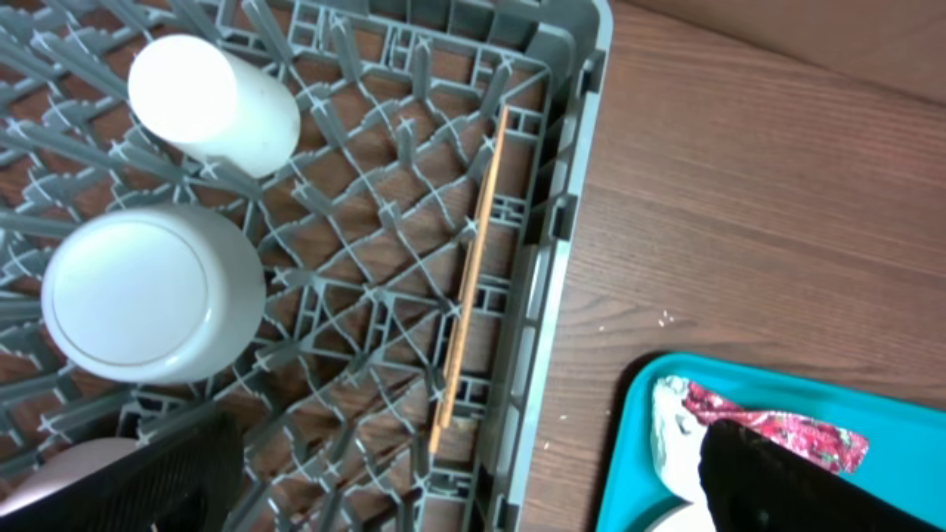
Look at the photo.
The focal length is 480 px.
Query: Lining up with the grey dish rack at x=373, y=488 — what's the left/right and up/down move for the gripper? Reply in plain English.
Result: Move the gripper 7.7 cm to the left and 23.9 cm down.
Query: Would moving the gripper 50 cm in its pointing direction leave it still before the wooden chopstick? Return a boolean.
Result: False
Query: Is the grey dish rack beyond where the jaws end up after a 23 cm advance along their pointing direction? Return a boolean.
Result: False
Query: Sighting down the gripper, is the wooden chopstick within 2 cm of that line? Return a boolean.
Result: False
